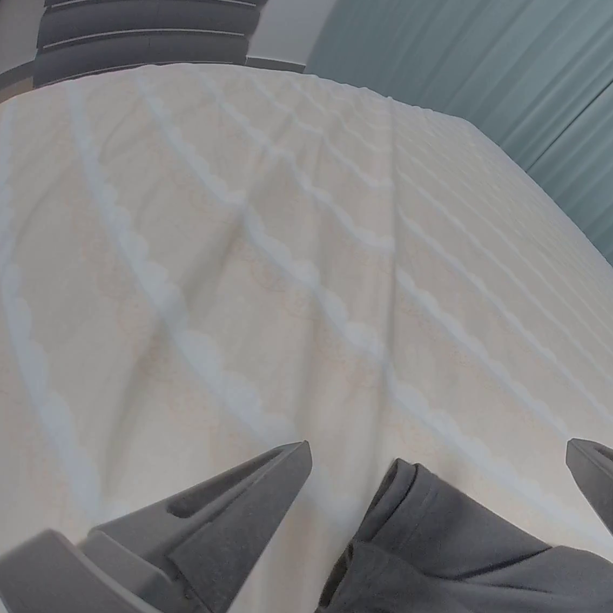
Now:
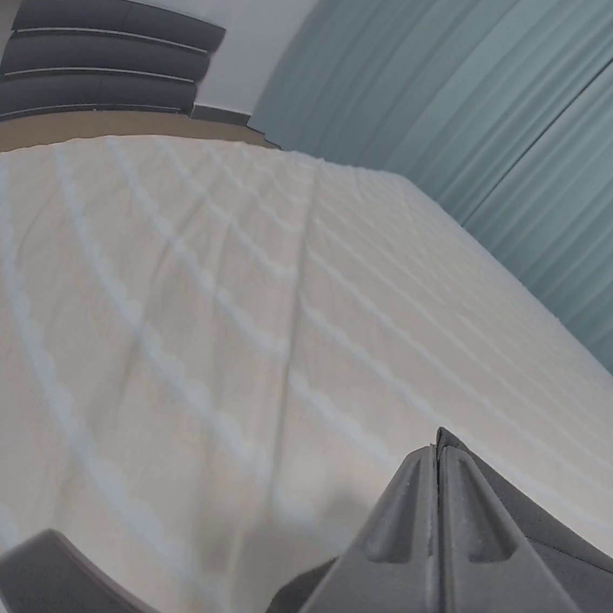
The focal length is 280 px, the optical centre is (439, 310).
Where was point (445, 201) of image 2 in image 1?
[507, 149]
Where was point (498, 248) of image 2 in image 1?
[560, 200]
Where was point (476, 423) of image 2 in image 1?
[559, 347]
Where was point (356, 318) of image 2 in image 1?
[447, 233]
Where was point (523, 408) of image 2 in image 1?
[596, 345]
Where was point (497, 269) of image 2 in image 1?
[562, 218]
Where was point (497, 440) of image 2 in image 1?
[577, 367]
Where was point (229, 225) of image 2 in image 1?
[320, 139]
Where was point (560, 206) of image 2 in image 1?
out of view
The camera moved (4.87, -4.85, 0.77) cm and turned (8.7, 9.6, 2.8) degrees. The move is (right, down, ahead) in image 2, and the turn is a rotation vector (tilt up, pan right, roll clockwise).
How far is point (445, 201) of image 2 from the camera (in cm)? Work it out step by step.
In image 1: (507, 149)
Lens distortion: too large to triangulate
Estimated depth ≈ 140.3 cm
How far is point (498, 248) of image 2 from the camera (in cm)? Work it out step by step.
In image 1: (560, 200)
Lens distortion: too large to triangulate
Estimated depth ≈ 142.1 cm
